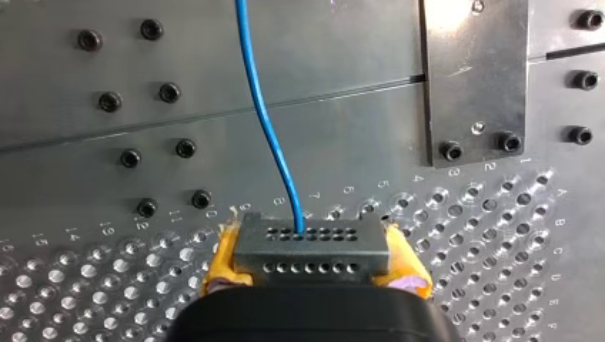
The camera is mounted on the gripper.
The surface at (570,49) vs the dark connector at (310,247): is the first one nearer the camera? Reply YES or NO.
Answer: NO
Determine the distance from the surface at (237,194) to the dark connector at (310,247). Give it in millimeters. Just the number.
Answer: 136
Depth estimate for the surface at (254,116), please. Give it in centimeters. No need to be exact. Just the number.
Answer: 23
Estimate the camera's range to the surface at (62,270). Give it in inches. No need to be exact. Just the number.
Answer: 10
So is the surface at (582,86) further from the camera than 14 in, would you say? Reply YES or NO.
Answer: NO
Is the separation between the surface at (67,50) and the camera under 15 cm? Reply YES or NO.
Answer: NO
